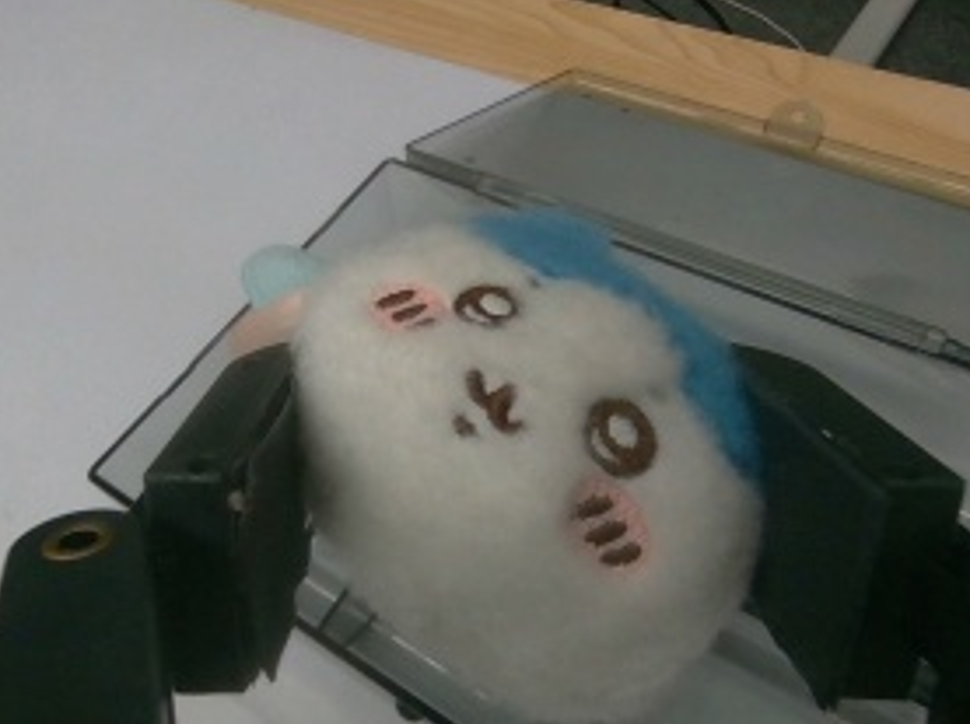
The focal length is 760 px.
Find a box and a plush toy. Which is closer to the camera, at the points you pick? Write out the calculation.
Box: at (866, 264), depth: about 23.8 cm
Plush toy: at (523, 407), depth: about 7.1 cm
Comparison: 7.1 < 23.8
Answer: plush toy
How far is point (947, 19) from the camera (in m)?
1.40
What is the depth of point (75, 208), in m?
0.30
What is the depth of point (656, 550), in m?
0.07
